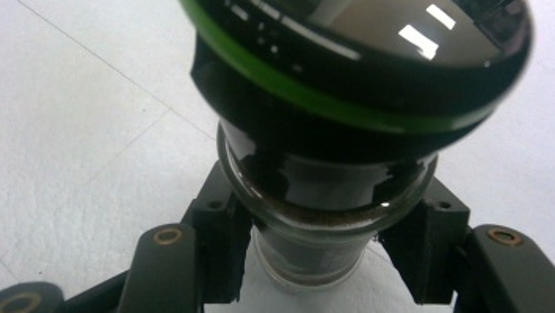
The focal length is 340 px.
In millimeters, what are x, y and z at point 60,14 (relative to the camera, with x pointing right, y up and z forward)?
(-130, 85, 206)

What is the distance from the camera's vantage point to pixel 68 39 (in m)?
0.195

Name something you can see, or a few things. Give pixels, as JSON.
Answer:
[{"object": "jar", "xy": [328, 89]}]

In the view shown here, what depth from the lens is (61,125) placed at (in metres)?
0.166

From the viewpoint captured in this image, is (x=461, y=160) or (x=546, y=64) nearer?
(x=461, y=160)

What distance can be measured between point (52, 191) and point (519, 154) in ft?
0.676

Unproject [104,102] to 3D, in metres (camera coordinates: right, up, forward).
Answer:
(-0.087, 0.027, 0.172)

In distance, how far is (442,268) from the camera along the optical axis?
0.239ft

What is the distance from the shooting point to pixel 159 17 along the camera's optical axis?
201mm

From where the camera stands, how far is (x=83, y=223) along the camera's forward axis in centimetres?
14.2

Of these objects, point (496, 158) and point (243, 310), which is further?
point (496, 158)

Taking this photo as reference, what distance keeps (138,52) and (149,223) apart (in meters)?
0.100

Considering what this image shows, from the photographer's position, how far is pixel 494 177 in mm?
143

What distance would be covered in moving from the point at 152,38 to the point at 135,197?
97 mm

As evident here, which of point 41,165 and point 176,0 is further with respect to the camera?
point 176,0

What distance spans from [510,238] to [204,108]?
13.6cm

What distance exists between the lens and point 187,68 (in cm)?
18.1

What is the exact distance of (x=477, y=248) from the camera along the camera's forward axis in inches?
2.52
